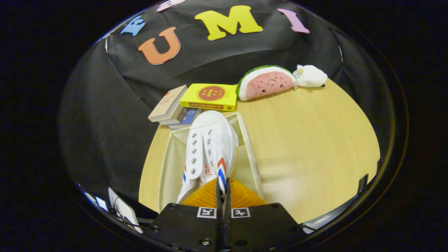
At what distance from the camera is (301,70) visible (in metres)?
0.409

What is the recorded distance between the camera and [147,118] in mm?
820

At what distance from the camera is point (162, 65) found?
1.887ft

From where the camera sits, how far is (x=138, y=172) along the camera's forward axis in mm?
660

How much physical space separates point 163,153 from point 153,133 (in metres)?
0.549

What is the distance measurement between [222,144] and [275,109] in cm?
37.0

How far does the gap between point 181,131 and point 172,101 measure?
0.316 metres

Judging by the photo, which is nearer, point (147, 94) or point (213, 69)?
point (213, 69)

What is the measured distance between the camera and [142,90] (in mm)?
696

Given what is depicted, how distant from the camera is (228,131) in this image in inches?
6.27

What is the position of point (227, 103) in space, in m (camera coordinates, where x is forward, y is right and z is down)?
(0.466, -0.001, -0.118)

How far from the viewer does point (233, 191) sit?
0.349ft

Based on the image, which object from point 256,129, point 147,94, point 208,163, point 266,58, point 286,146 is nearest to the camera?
point 208,163

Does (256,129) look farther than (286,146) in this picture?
Yes

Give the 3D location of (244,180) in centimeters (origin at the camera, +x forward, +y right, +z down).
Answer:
(27.4, 4.7, 16.4)

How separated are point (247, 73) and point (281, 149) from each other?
0.385 metres

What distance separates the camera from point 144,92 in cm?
71.0
